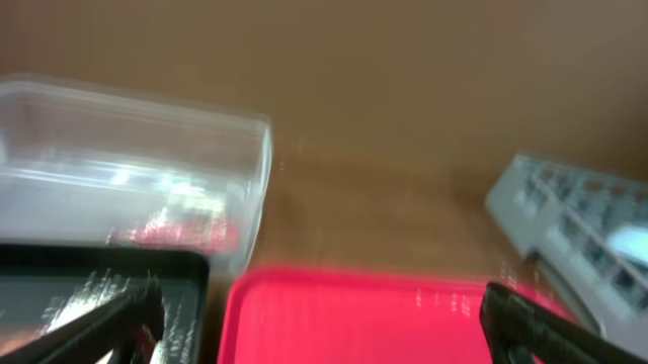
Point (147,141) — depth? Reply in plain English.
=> Around 45.8 cm.
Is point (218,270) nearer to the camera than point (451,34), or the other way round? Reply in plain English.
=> Point (218,270) is in front.
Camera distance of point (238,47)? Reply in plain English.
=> Point (238,47) sits about 55.3 cm away.
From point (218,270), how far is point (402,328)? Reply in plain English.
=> Just about 20.8 cm.
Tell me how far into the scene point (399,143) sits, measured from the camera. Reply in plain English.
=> Approximately 66.7 cm.
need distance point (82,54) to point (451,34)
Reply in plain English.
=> 62.4 cm
